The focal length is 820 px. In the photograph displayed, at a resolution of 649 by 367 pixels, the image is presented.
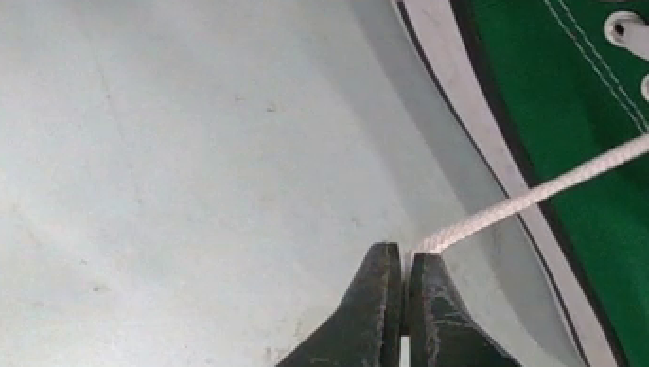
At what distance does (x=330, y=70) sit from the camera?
0.659 ft

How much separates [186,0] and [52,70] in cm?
3.2

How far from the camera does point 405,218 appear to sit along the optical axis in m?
0.22

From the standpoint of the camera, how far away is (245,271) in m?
0.21

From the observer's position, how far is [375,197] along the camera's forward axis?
21.8cm

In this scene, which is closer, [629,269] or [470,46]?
[470,46]

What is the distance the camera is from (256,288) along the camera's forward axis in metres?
0.21

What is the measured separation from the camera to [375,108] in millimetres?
209

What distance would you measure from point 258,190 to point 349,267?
36mm

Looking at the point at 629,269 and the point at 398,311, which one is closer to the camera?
the point at 398,311

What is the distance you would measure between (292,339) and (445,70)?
0.278ft

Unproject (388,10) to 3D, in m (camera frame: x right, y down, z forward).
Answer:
(0.016, -0.043, 0.201)

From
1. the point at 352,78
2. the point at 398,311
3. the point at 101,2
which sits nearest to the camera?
the point at 398,311

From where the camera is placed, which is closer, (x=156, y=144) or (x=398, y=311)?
(x=398, y=311)

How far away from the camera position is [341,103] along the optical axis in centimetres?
20.5

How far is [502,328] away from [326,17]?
0.380 feet

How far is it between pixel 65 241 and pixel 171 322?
34mm

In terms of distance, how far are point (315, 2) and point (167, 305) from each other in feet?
0.27

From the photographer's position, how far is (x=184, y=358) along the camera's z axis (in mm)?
214

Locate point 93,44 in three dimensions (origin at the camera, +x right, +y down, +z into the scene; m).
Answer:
(-0.049, -0.030, 0.180)

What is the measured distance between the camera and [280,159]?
0.671ft

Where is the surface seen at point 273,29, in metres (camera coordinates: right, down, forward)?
(-0.011, -0.036, 0.192)

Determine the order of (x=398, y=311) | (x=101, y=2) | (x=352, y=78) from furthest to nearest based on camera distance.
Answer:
(x=352, y=78), (x=101, y=2), (x=398, y=311)
